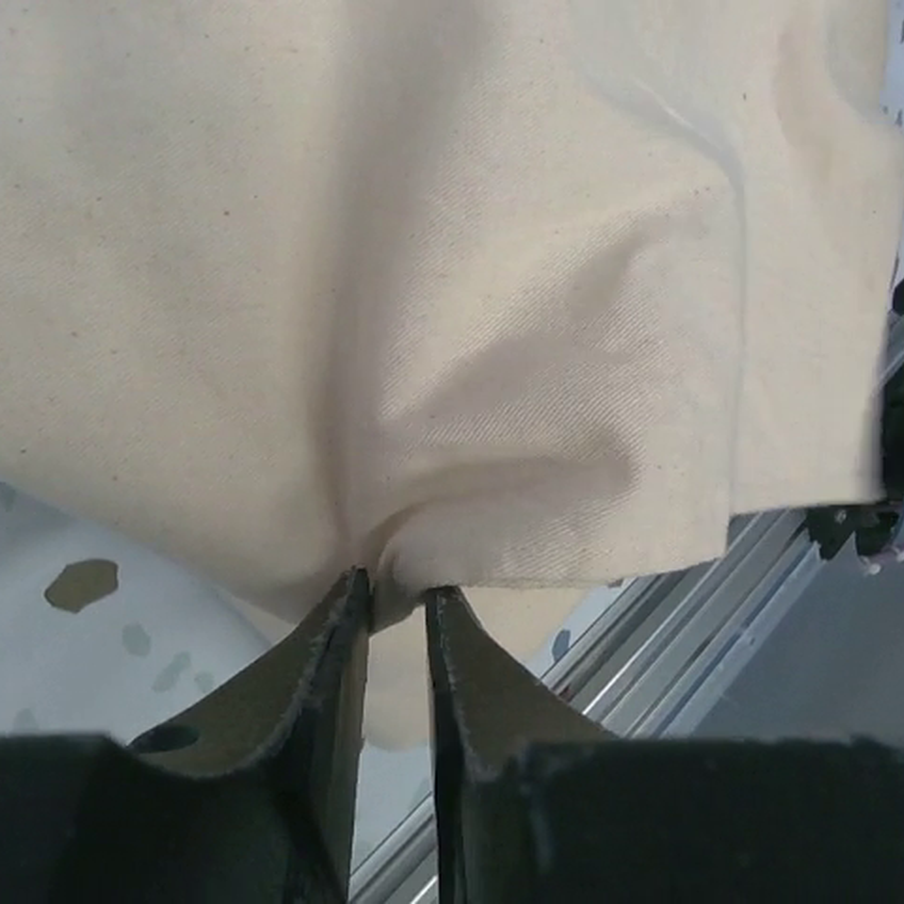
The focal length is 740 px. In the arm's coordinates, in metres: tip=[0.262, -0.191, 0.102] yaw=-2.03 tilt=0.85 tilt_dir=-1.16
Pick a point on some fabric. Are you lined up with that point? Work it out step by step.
Fabric: pixel (390, 321)
Going straight down, the gripper lands at: (352, 553)
Gap right in the picture ≈ 0.009 m
Gap up in the picture ≈ 0.050 m
Picture right, in the arm's axes = (cos(yaw), sin(yaw)) = (cos(-2.03), sin(-2.03)) = (-0.443, -0.896)
Picture up, in the arm's axes = (-sin(yaw), cos(yaw)) = (0.896, -0.443)
Move = gap right * picture right + gap up * picture up = 0.009 * (-0.443, -0.896) + 0.050 * (0.896, -0.443) = (0.041, -0.030) m
New position = tip + move = (0.262, -0.191) + (0.041, -0.030) = (0.303, -0.221) m
Distance to move = sqrt(0.041^2 + (-0.030)^2) = 0.051 m
Lined up (within 0.02 m)? 0.051 >= 0.02, so no
